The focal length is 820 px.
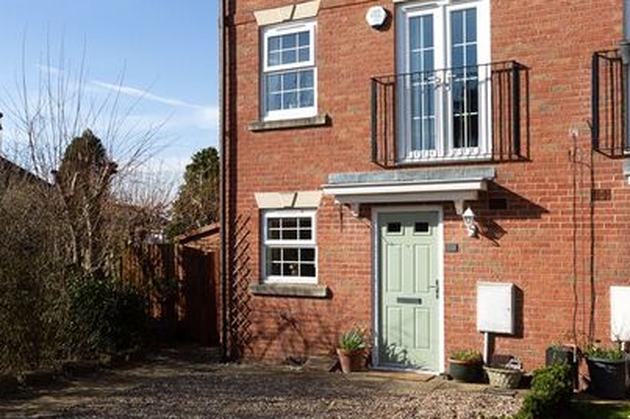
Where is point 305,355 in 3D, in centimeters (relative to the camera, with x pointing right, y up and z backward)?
(-16, -212, -1207)

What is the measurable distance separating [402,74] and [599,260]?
11.7ft

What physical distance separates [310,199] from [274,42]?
8.29 feet

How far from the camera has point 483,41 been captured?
10877mm

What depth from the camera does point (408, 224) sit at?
11.5 m

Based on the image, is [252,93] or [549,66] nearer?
[549,66]

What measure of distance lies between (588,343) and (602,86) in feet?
10.0

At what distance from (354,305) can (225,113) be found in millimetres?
3664

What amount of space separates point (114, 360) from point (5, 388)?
8.85 feet

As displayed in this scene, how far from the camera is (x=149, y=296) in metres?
14.8

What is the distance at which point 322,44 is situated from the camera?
473 inches

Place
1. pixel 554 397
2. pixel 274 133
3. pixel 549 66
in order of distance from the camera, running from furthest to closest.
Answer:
pixel 274 133 → pixel 549 66 → pixel 554 397

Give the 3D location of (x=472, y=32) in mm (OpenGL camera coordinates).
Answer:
(2086, 2384, -11017)

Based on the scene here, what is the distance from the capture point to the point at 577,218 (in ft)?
33.2

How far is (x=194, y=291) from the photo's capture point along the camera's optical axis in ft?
49.2

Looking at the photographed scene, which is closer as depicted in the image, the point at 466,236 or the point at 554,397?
the point at 554,397

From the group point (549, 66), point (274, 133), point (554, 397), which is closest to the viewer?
point (554, 397)

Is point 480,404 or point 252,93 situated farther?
point 252,93

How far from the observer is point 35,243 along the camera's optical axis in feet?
35.0

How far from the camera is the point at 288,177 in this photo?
40.3 feet

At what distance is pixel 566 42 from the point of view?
10258 millimetres

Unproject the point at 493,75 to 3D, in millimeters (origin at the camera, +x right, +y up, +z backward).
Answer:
(2285, 1746, -10732)

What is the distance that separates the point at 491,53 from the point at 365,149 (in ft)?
7.06
